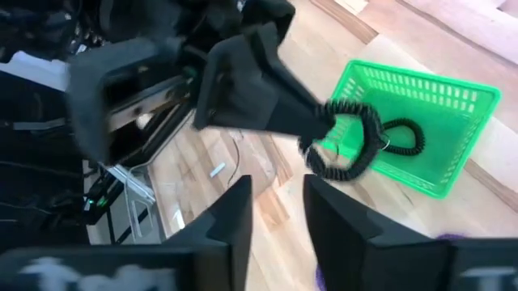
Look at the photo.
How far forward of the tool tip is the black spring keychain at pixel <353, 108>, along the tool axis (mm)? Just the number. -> 49
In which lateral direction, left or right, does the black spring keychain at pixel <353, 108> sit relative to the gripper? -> right
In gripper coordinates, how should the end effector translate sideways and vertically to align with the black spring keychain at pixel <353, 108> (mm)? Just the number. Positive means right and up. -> (43, 23)
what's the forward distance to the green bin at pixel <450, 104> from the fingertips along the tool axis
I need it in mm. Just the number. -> 190
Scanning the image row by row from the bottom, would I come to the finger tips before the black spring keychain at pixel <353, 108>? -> yes
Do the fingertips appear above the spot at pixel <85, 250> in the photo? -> yes
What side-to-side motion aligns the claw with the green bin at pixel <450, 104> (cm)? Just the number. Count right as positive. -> 20.2
